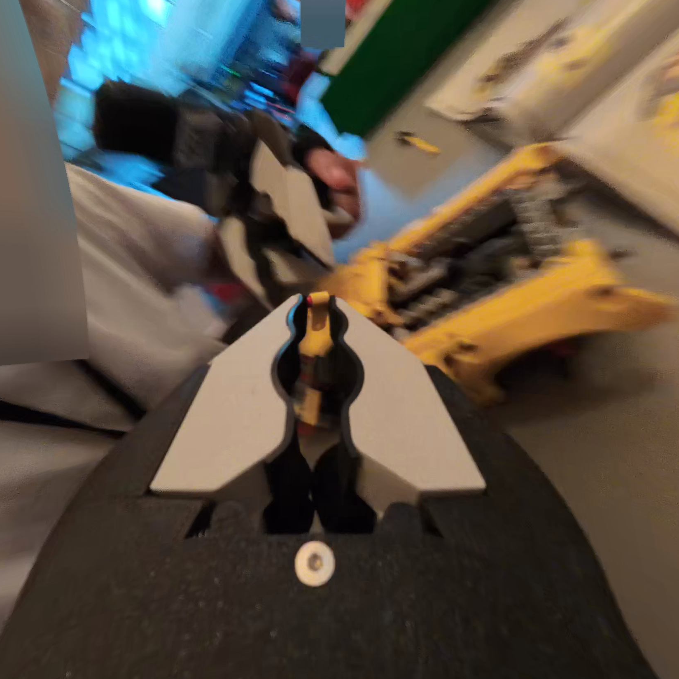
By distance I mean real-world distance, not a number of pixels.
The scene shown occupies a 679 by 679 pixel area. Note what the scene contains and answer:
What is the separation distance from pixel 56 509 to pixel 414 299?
29.0cm

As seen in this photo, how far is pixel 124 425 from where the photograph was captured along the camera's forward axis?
29.2cm

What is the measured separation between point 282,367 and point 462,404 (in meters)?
0.05

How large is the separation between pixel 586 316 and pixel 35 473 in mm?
336

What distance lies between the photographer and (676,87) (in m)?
0.16

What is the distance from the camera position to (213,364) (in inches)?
3.70

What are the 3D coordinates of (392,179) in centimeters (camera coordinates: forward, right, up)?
(38.8, 6.1, 18.7)

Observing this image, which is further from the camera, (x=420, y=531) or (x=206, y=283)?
(x=206, y=283)

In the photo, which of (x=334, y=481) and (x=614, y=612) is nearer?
(x=614, y=612)

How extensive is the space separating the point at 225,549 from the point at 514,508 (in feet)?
0.17

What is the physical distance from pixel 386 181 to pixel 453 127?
0.282 feet

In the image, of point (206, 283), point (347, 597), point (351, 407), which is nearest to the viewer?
point (347, 597)

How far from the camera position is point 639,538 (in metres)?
0.12

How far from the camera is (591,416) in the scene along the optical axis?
0.458ft

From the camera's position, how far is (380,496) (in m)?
0.07

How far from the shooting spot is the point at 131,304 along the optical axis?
33.2cm

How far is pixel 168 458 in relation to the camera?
0.07 metres

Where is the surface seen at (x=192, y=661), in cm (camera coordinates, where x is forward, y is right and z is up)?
(4.0, -1.8, -3.9)

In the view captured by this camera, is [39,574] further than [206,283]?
No

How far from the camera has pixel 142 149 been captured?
0.697ft

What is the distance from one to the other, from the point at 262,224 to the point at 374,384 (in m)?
0.19

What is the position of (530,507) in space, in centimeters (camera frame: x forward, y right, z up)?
(6.3, 3.5, -3.1)

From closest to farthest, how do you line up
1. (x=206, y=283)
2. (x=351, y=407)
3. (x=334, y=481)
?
1. (x=351, y=407)
2. (x=334, y=481)
3. (x=206, y=283)
